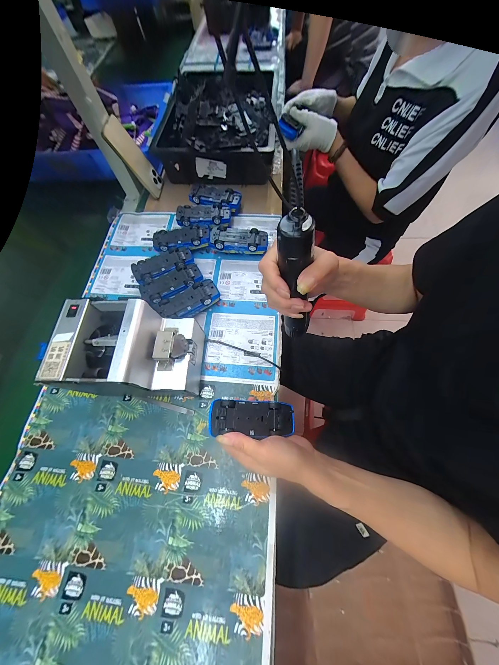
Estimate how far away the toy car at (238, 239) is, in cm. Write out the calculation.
Opposite edges: (209, 240), (268, 241)
True span parallel to the image plane ~ 13.5 cm
Apparent span = sqrt((268 - 209)**2 + (241 - 240)**2) = 59 px
Focal length ~ 220 px
Distance from the camera = focal length * true span / apparent span = 220 * 13.5 / 59 = 50.3 cm
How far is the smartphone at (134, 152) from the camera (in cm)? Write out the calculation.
Opposite edges: (105, 122), (161, 191)
True span parallel to the image plane ~ 22.3 cm
Apparent span = sqrt((161 - 105)**2 + (191 - 122)**2) = 89 px
Distance from the camera = focal length * true span / apparent span = 220 * 22.3 / 89 = 55.1 cm
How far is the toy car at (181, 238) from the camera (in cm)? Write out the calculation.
Opposite edges: (152, 239), (209, 238)
True span parallel to the image plane ~ 13.5 cm
Apparent span = sqrt((209 - 152)**2 + (239 - 238)**2) = 57 px
Distance from the camera = focal length * true span / apparent span = 220 * 13.5 / 57 = 52.1 cm
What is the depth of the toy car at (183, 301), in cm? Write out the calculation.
Opposite edges: (162, 317), (217, 288)
True span parallel to the image plane ~ 12.8 cm
Apparent span = sqrt((217 - 162)**2 + (317 - 288)**2) = 62 px
Distance from the camera = focal length * true span / apparent span = 220 * 12.8 / 62 = 45.4 cm
